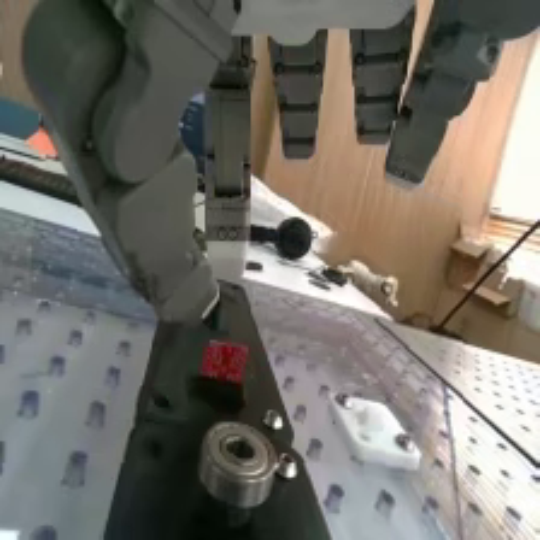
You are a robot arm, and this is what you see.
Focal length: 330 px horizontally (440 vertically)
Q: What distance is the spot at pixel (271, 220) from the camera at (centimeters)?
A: 110.0
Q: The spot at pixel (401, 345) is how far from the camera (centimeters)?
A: 35.6
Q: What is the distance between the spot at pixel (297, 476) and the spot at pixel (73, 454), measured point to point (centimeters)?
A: 8.2
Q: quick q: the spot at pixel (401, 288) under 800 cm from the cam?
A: Yes
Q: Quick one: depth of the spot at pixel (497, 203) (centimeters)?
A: 318.3
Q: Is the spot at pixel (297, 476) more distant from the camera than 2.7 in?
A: Yes
